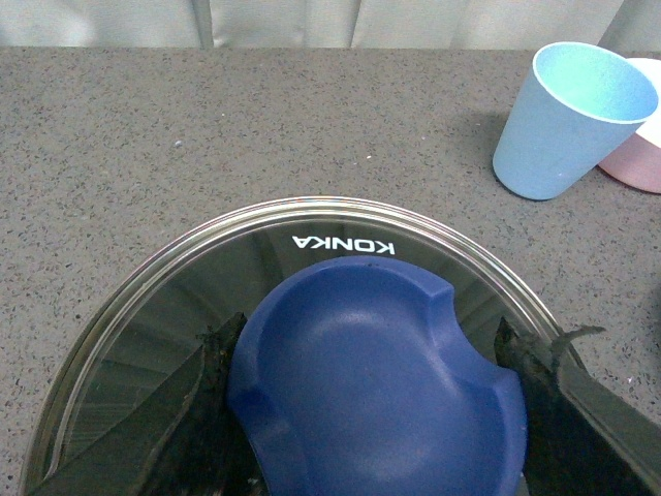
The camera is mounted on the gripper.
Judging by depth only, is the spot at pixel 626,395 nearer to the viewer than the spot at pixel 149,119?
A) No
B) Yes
B
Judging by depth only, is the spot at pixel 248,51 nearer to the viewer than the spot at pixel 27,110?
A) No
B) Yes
A
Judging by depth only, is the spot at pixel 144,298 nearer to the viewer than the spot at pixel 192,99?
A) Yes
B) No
A
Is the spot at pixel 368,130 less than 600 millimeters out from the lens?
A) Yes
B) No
A
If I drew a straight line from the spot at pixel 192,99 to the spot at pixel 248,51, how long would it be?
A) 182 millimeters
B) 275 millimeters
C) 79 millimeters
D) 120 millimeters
C
